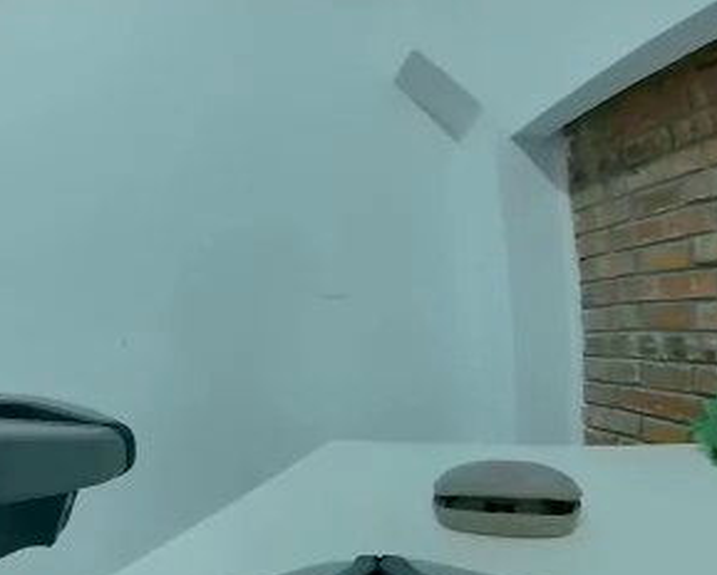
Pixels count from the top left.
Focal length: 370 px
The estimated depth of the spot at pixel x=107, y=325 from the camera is 74 centimetres.
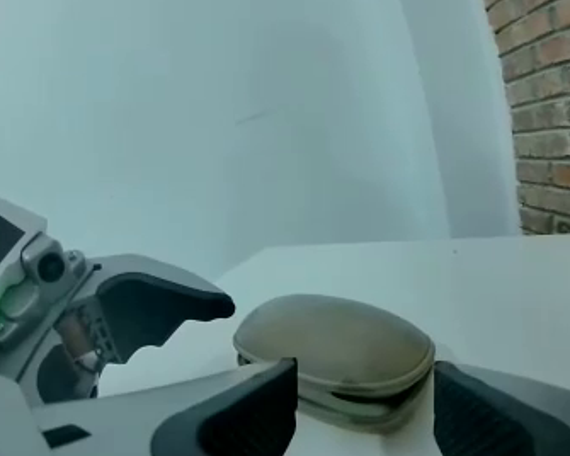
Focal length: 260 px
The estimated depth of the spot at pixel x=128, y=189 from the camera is 72 centimetres.
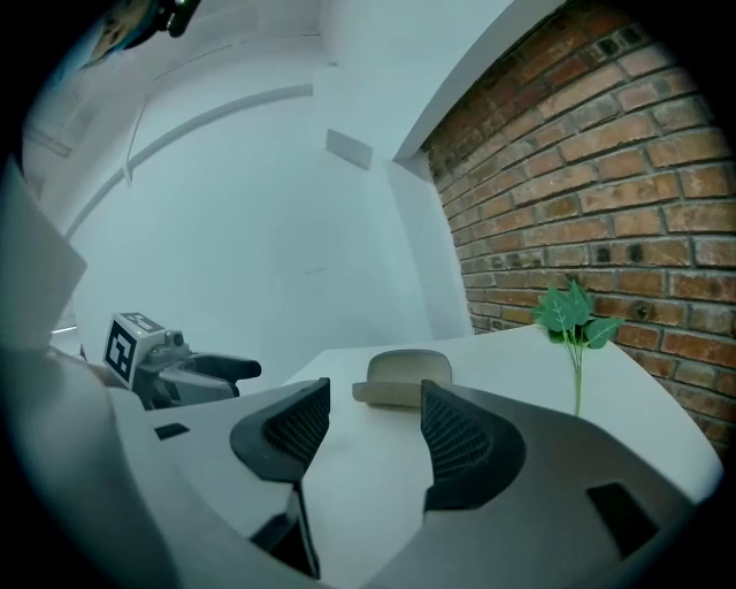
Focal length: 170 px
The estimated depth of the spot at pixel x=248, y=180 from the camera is 61 centimetres.
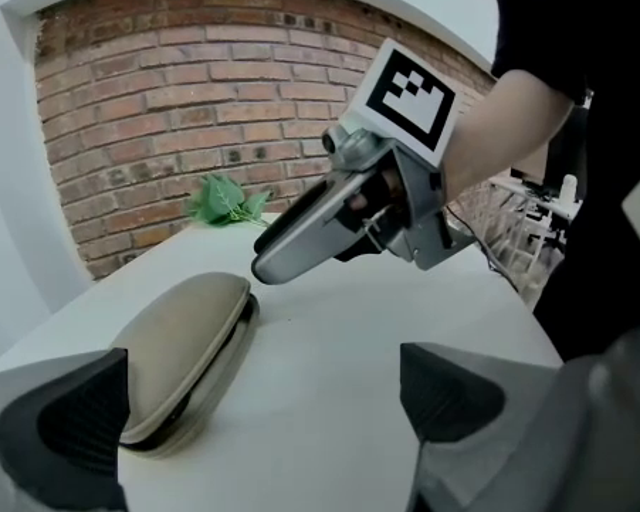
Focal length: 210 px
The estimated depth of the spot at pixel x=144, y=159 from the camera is 39 centimetres.
